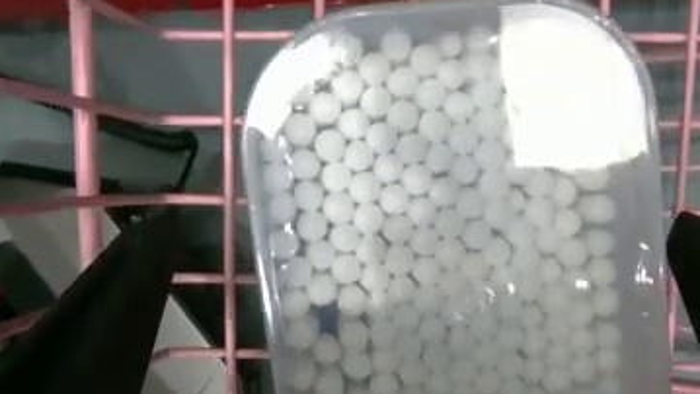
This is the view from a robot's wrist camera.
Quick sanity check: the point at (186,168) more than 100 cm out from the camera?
no
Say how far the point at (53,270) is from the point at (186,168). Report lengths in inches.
7.2
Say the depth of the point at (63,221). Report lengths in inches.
23.9
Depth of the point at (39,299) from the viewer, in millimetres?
625
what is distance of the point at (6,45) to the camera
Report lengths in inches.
32.0
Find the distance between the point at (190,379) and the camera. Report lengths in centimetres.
64.1
